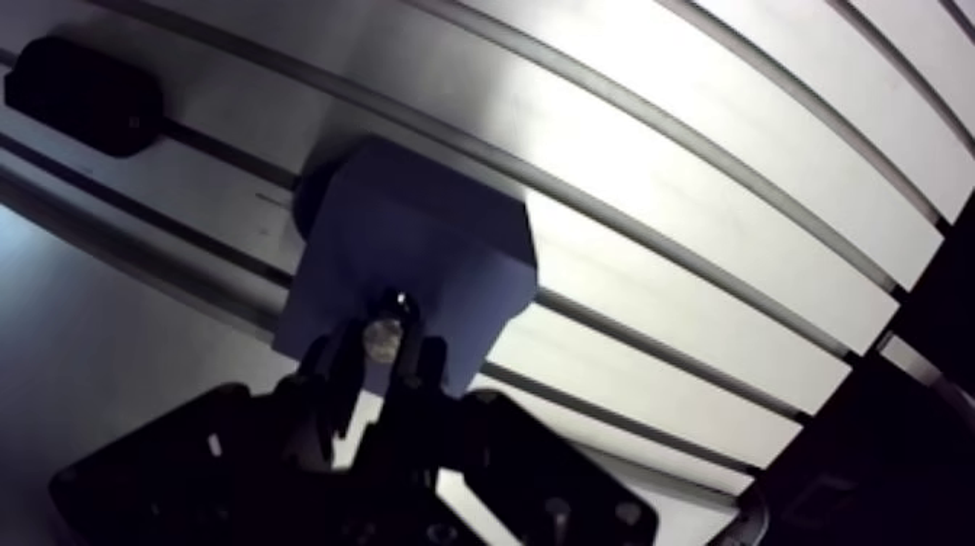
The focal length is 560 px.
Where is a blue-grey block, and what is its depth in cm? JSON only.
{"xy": [421, 234], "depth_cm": 17.5}
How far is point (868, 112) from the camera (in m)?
0.216
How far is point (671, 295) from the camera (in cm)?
26.6
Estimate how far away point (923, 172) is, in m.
0.227
